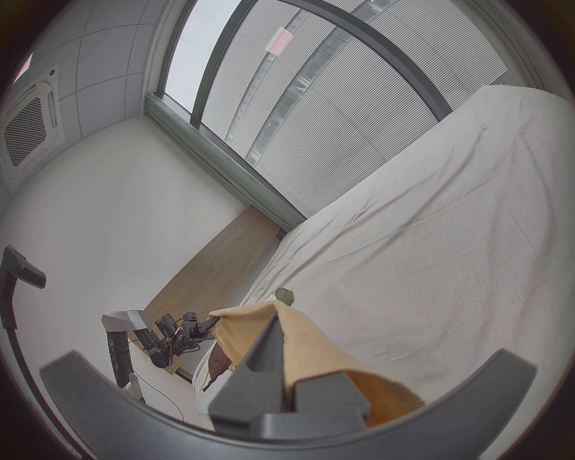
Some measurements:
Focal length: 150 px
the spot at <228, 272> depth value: 112.2 cm
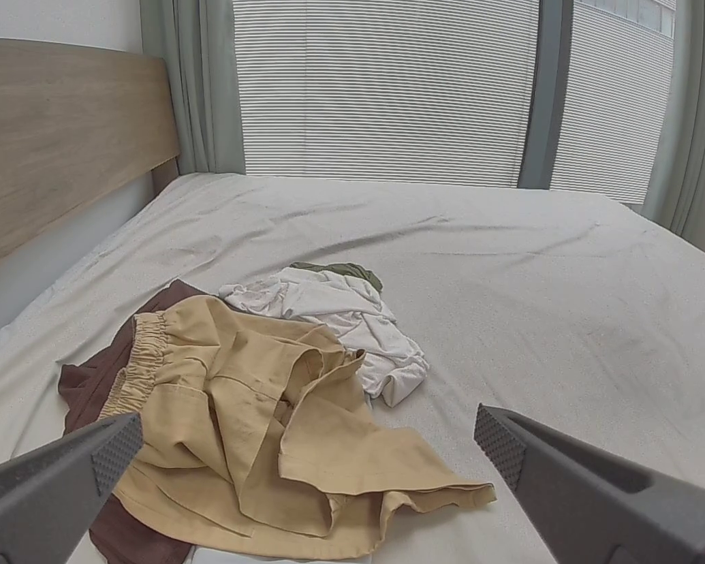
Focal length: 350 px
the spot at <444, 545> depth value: 29.2 cm
